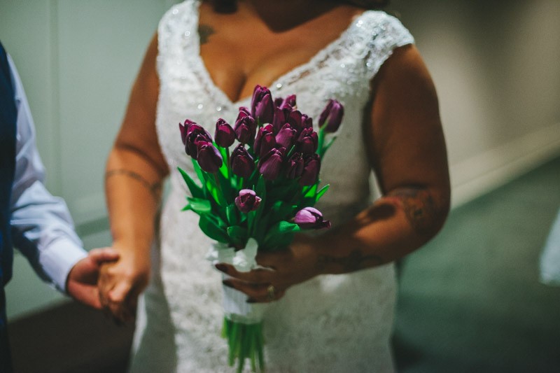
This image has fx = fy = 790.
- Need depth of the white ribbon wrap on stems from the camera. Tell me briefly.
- Estimated at 4.4 feet.
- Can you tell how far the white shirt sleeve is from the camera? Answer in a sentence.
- It's roughly 4.7 feet from the lens.
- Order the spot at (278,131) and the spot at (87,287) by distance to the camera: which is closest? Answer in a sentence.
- The spot at (278,131) is closest.
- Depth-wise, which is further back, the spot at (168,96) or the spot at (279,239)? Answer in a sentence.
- The spot at (168,96) sits farther back.
